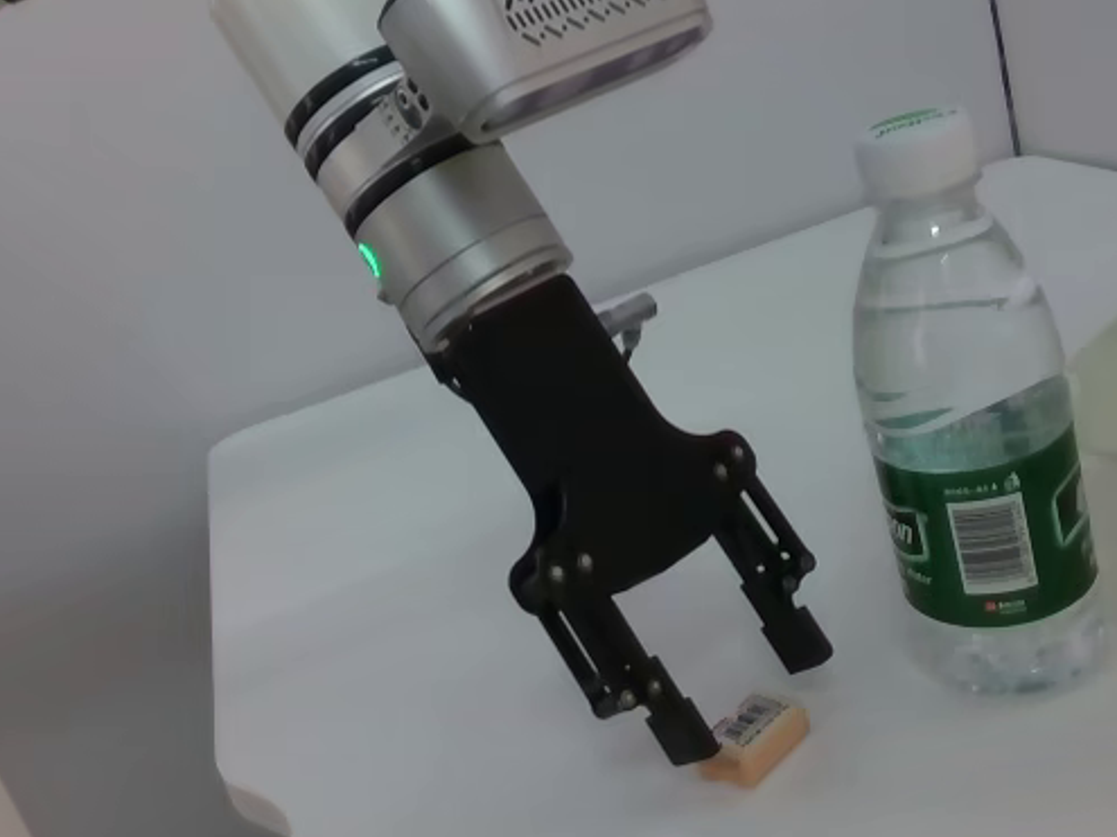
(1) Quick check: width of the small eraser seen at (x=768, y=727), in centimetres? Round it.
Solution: 2cm.
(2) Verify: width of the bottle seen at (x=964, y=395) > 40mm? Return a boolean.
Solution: True
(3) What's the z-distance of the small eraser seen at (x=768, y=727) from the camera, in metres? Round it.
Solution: 0.42m.
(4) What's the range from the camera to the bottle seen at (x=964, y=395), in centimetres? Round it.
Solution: 39cm.
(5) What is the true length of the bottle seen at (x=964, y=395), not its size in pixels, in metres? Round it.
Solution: 0.18m.
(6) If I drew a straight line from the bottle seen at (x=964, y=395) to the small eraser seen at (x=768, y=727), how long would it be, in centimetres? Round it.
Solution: 12cm.
